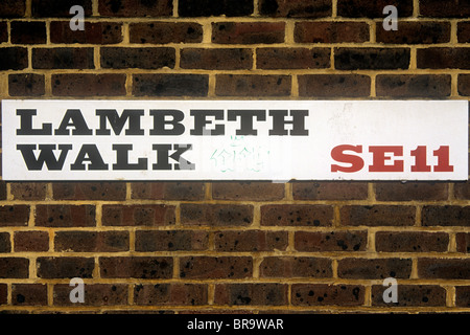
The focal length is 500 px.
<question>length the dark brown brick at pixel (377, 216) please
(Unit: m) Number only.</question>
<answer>0.22</answer>
